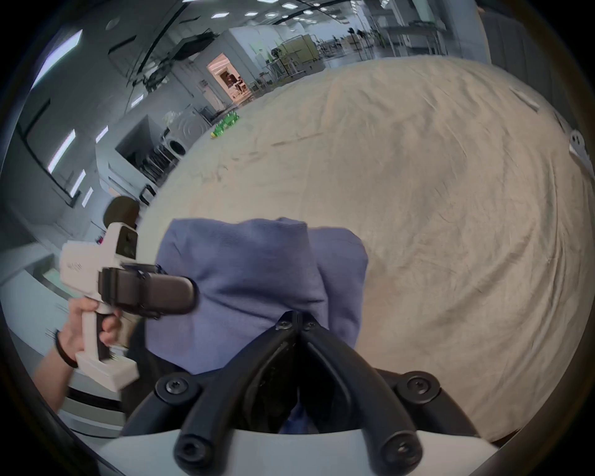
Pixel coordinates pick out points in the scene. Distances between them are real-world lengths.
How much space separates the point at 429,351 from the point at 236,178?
35.8cm

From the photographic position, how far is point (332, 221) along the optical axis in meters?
0.16

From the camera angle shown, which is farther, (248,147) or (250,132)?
(250,132)

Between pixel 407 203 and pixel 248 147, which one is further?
pixel 248 147

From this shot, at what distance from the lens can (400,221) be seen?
0.13 metres

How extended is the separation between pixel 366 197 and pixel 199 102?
27.393 ft

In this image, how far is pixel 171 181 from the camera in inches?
29.26

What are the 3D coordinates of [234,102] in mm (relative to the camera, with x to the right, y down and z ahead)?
(-2463, -5299, 5263)

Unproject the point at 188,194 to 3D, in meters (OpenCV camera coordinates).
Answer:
(-0.303, -0.122, 0.421)

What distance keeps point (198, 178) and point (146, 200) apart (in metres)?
1.45

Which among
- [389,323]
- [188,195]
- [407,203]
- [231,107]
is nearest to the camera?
[389,323]

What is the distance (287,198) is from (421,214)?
14.7cm

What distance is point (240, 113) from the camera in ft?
2.43

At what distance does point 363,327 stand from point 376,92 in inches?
16.44

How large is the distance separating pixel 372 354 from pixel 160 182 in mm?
6758

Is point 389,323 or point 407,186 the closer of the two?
point 389,323

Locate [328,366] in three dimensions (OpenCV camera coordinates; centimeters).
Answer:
(1.3, 5.3, 5.9)

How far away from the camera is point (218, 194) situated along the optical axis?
1.029 ft

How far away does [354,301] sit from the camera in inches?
4.53

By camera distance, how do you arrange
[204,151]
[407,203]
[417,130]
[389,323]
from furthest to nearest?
1. [204,151]
2. [417,130]
3. [407,203]
4. [389,323]

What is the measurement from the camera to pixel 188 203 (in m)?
0.39

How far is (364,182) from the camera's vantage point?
0.17m

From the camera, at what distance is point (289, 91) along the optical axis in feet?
1.80
